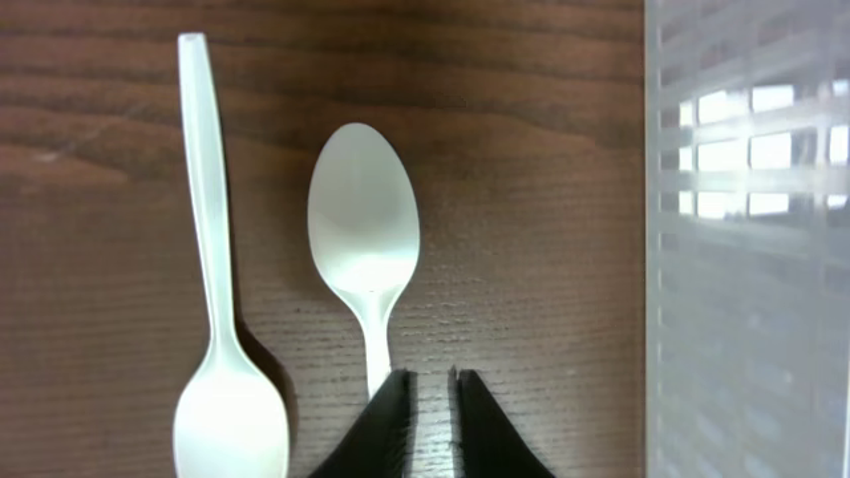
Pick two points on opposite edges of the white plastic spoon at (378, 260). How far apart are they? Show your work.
True span ~ 3.5 cm
Edge pixels: (315, 260), (416, 260)
Span in pixels = 416 - 315 = 101 px
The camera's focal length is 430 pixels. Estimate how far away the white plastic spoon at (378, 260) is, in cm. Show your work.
Distance = focal length * true span / span in pixels = 430 * 3.5 / 101 = 14.9 cm
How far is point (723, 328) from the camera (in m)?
0.153
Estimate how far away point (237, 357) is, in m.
0.147
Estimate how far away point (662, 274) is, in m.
0.163
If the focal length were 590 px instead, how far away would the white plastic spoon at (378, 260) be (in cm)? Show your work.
Distance = focal length * true span / span in pixels = 590 * 3.5 / 101 = 20.4 cm
